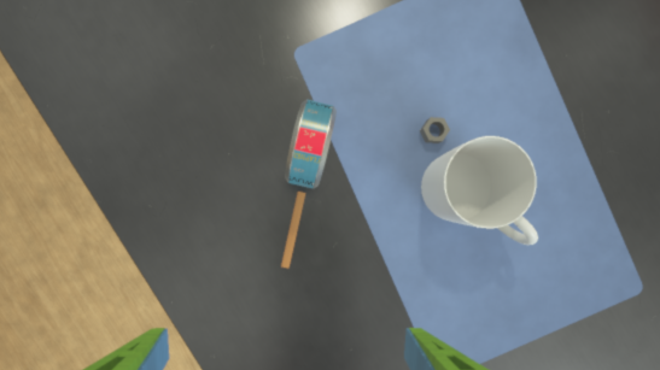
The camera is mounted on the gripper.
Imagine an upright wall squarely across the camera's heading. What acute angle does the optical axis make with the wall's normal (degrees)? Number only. 84
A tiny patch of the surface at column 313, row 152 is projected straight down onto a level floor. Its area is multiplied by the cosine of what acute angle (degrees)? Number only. 18
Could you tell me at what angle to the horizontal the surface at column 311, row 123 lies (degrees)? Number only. 17
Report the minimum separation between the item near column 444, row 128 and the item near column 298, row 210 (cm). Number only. 15
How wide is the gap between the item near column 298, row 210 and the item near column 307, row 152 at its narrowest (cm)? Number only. 2
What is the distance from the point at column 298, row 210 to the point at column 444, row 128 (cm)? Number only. 18
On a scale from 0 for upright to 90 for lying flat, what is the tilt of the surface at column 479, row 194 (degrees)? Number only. 90
